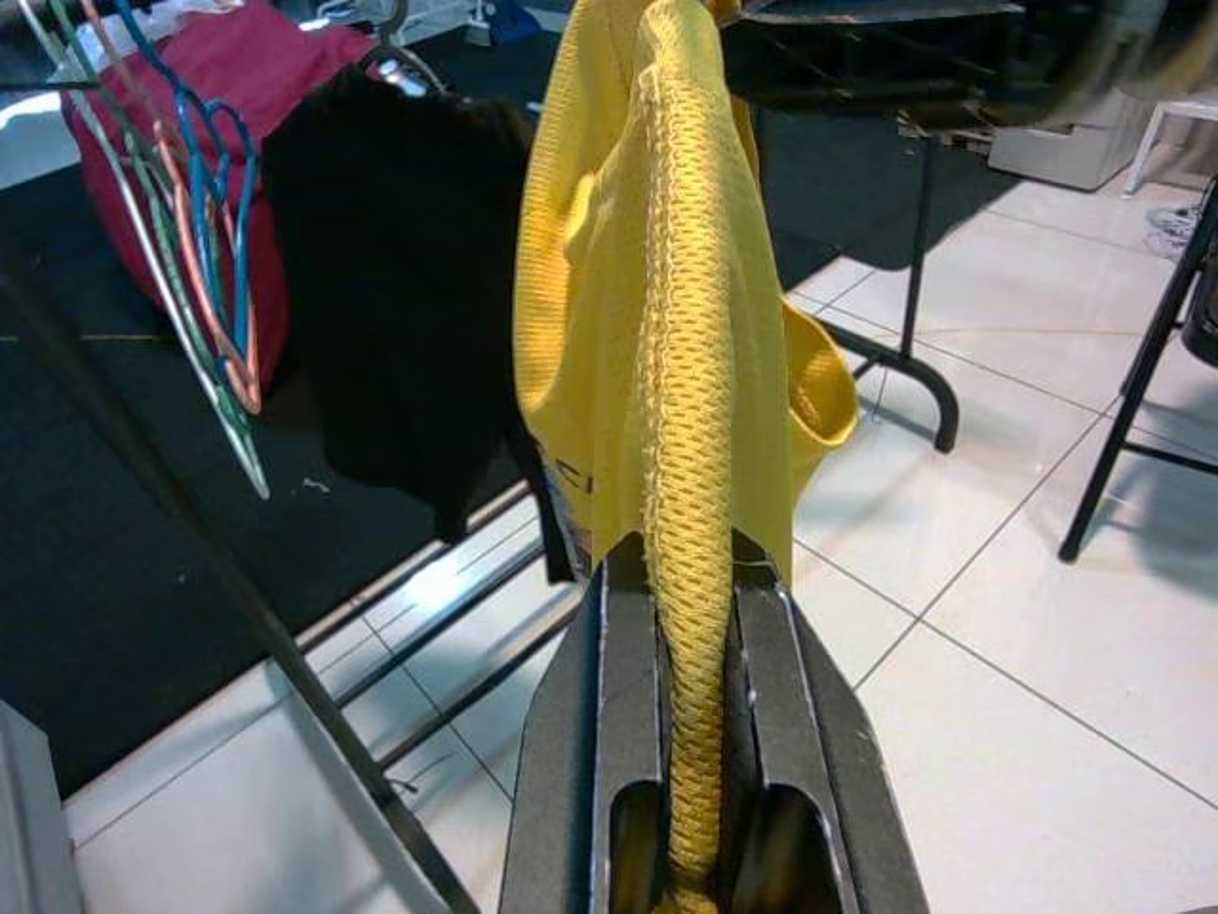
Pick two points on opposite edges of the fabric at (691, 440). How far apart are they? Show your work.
Actual size ≈ 7.7 cm
Edge pixels: (554, 482), (853, 393)
Apparent size = √((853 − 554)² + (482 − 393)²) = 312 px
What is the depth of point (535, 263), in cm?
17.9
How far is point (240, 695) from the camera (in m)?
1.08
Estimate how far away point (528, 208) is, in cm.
17.9
